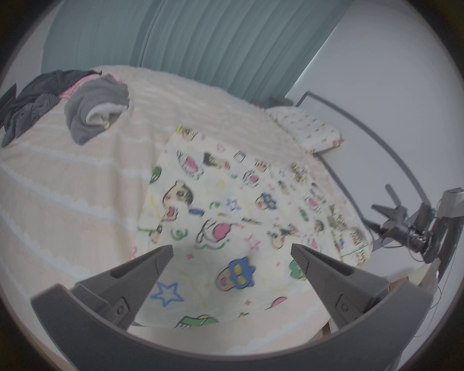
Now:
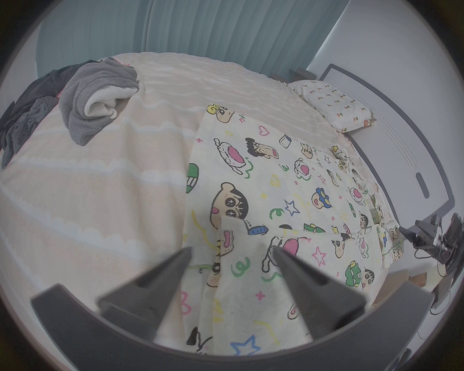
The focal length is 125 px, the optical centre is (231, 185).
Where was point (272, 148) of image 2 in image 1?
[225, 161]
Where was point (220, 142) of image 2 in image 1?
[181, 154]
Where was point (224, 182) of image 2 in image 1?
[178, 180]
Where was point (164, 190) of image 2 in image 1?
[135, 181]
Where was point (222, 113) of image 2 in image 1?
[187, 133]
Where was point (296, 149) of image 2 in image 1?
[249, 163]
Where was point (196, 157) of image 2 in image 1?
[161, 162]
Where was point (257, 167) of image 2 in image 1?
[207, 174]
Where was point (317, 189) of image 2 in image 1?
[263, 194]
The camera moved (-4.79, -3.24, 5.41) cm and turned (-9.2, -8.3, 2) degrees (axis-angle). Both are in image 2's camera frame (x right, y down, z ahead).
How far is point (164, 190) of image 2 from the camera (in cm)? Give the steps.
In image 1: (135, 181)
Lens distortion: too large to triangulate
Depth by eye ≈ 11.5 cm
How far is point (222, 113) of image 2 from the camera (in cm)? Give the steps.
In image 1: (187, 133)
Lens distortion: too large to triangulate
Depth by eye ≈ 18.5 cm
